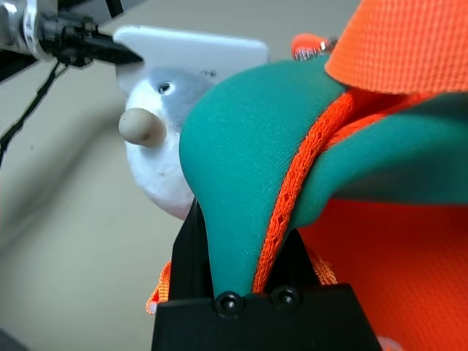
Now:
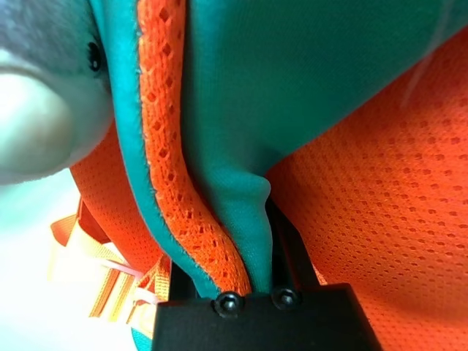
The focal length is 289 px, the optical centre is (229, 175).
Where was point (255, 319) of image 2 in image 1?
on the gripper
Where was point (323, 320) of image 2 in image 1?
on the gripper
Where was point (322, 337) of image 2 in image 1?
on the gripper
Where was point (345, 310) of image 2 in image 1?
on the gripper
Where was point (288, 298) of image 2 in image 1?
on the gripper
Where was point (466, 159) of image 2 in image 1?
out of view
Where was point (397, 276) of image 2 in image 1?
out of view
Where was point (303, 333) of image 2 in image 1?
on the gripper
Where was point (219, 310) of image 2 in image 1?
on the gripper
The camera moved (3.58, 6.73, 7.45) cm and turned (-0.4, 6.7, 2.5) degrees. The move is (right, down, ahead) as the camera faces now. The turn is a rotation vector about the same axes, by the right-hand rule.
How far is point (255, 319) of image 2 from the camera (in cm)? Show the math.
Match in image 1: it moves with the camera, so can't triangulate
Depth by eye ≈ 6.6 cm
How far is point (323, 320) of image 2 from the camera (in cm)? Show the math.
Match in image 1: it moves with the camera, so can't triangulate
Depth by eye ≈ 6.5 cm
